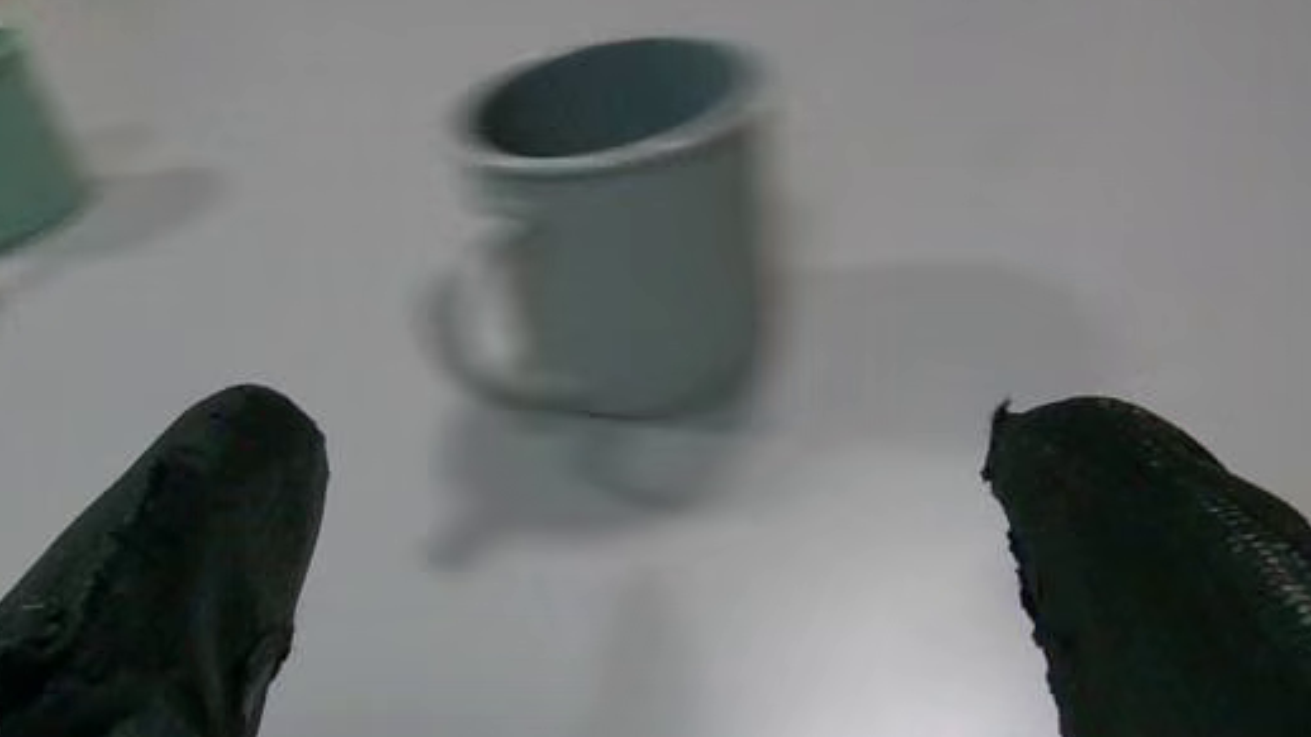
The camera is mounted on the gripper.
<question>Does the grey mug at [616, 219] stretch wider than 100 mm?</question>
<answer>no</answer>
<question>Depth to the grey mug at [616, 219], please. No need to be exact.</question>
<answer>24 cm</answer>
